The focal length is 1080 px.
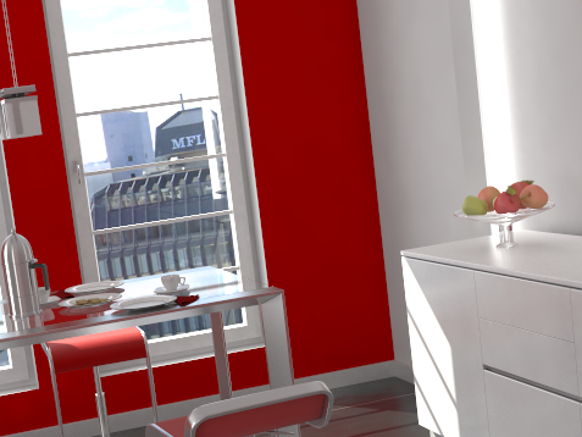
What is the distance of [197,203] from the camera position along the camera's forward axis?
5813mm

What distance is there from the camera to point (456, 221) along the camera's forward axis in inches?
208

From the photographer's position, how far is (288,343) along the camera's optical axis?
3407 mm

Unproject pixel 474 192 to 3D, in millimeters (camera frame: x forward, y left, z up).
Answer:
(5181, -842, 119)

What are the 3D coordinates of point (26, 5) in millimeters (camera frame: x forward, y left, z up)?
(5312, 1313, 1061)

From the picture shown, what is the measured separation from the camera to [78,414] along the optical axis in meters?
5.51

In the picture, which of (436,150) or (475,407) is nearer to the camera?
(475,407)

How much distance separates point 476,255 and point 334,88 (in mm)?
1803

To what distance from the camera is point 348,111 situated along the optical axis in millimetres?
5965

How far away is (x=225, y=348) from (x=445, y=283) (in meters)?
0.97

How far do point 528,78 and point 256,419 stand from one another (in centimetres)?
270

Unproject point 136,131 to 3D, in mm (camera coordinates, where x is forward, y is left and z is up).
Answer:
(5673, 816, 461)

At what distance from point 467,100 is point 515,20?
0.41m

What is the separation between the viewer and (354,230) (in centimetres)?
602

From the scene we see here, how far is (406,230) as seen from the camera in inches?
228

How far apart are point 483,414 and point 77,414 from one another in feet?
7.26

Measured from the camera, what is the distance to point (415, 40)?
17.8 feet

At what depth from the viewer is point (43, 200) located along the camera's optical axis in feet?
17.7

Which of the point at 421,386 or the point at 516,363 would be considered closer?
the point at 516,363

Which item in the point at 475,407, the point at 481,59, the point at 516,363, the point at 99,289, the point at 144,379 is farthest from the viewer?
the point at 144,379

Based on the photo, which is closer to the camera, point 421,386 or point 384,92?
point 421,386

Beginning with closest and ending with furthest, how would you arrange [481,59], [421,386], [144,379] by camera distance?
[421,386]
[481,59]
[144,379]

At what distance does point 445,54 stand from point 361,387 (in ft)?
6.20
